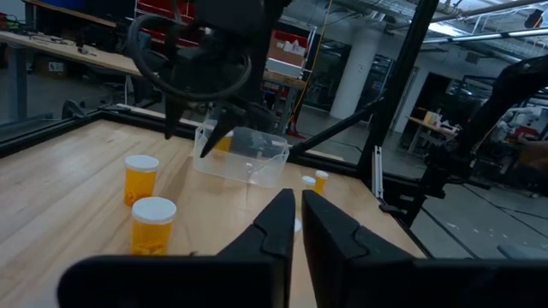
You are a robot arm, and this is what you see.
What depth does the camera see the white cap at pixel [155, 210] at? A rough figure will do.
29 centimeters
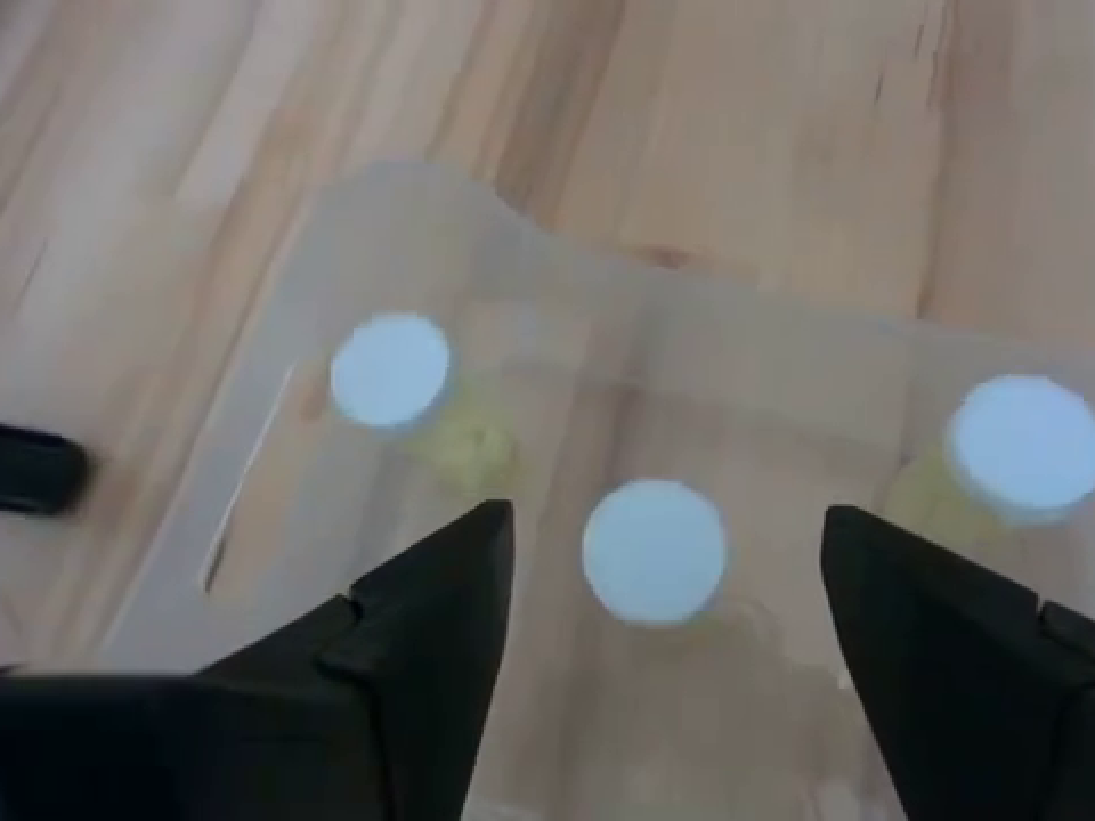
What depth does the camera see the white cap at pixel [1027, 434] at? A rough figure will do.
13 centimeters
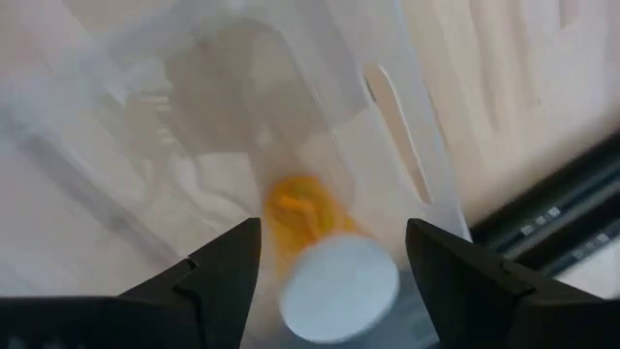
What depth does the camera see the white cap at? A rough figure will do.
11 centimeters
